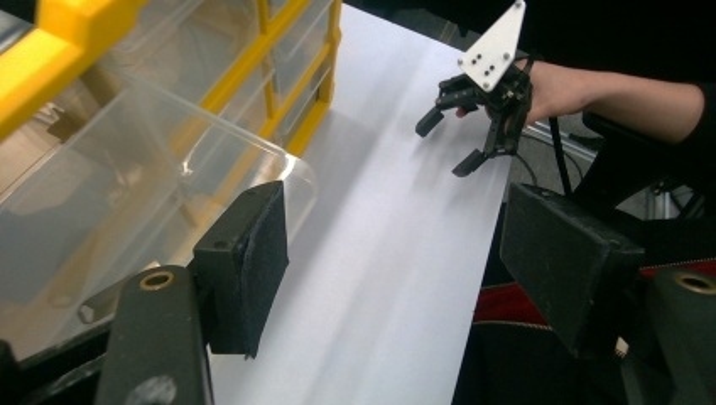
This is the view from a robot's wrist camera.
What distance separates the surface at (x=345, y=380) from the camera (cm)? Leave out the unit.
36.8
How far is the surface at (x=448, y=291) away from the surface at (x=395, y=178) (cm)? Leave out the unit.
15.5
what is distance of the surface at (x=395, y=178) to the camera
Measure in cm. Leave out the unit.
47.8
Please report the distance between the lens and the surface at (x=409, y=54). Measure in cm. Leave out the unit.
57.4
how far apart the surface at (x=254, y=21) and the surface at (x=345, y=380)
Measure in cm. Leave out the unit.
33.0
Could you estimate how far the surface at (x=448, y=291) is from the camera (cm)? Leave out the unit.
42.4
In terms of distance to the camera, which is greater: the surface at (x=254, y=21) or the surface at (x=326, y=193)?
surface at (x=326, y=193)
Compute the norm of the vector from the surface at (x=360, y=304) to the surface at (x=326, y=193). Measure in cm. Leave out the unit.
14.0
